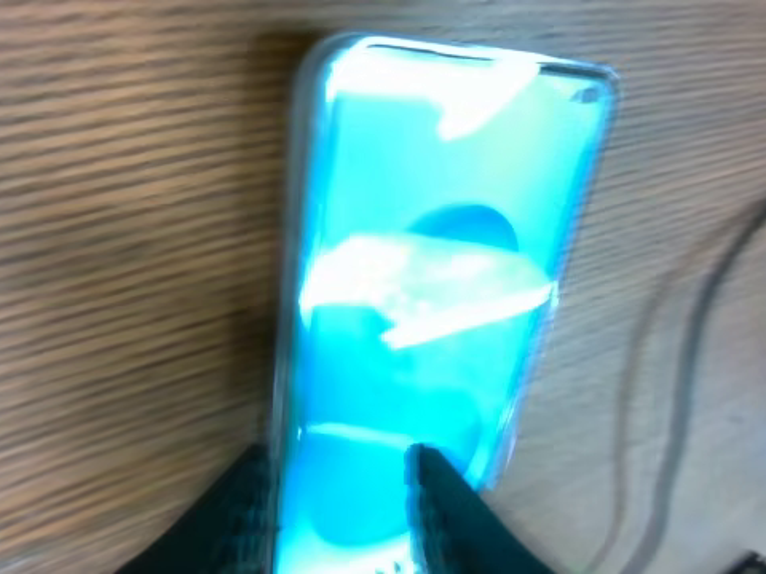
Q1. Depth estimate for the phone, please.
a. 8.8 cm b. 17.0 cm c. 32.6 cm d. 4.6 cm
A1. a

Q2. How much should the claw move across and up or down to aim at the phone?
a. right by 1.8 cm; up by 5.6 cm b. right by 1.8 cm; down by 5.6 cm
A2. a

